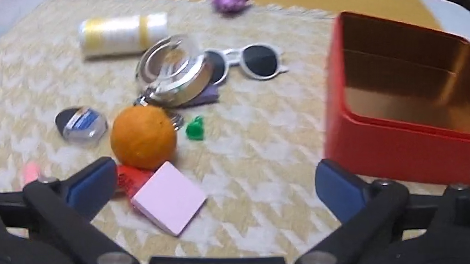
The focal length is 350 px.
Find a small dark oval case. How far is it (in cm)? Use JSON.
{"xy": [82, 124], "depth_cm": 29.7}
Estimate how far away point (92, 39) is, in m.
0.38
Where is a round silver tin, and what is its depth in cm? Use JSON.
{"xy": [175, 67], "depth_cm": 33.3}
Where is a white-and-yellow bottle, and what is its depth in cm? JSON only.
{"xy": [121, 34], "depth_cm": 38.5}
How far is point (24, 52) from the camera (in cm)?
41.3
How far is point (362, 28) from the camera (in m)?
0.38
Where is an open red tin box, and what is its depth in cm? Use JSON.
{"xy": [416, 99], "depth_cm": 34.6}
